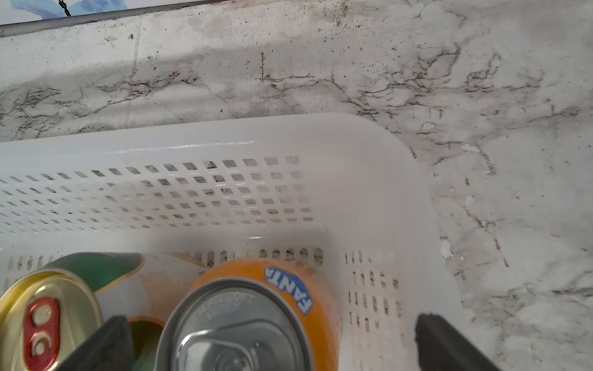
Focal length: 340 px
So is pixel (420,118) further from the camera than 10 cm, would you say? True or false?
True
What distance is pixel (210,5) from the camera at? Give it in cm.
Somewhere near 29 cm.
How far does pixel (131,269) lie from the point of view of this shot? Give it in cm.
Roughly 15 cm.
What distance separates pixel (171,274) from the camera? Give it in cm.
The depth is 18 cm.
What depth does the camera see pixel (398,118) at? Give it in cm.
Roughly 25 cm.
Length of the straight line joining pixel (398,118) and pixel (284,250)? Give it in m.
Looks like 0.12 m.
